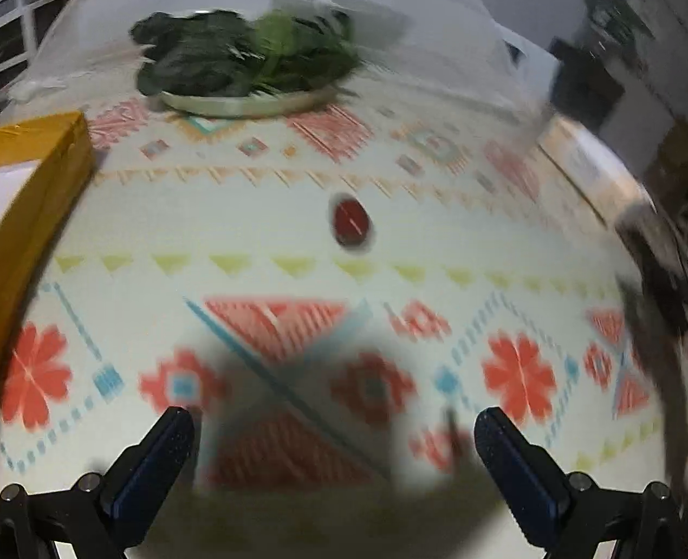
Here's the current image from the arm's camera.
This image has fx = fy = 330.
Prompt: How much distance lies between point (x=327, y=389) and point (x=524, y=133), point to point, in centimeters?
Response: around 43.0 centimeters

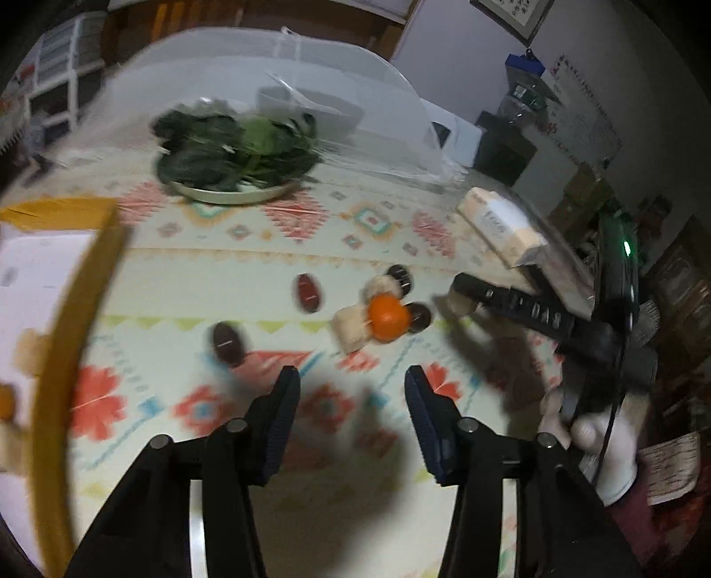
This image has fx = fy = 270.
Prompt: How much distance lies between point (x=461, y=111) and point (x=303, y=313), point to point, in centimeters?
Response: around 165.1 centimeters

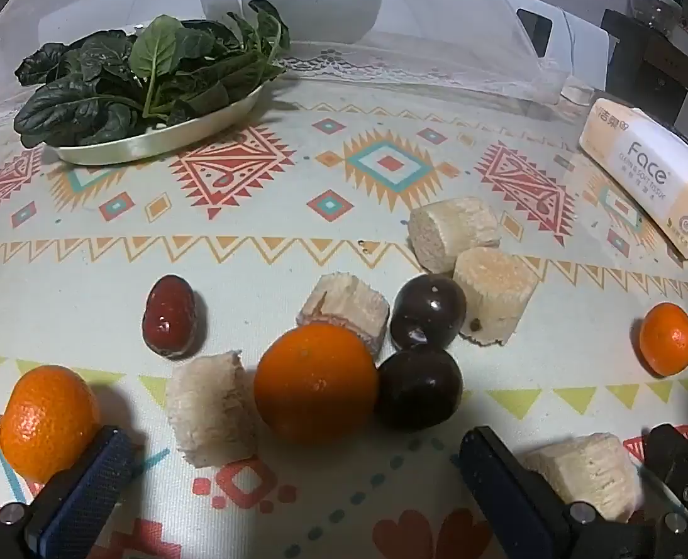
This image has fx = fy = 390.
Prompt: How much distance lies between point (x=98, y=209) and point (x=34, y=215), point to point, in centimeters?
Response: around 4.7 centimeters

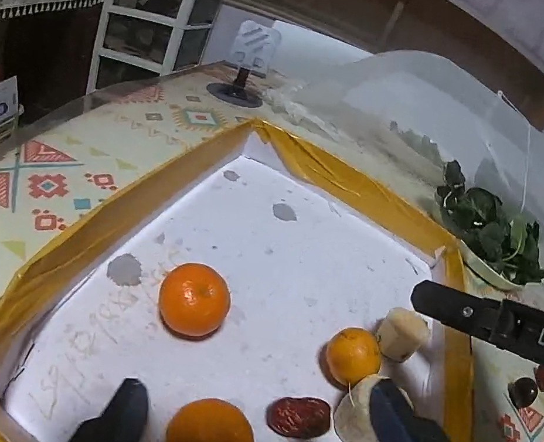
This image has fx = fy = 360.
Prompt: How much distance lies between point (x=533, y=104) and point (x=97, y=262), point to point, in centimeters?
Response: around 173.4 centimeters

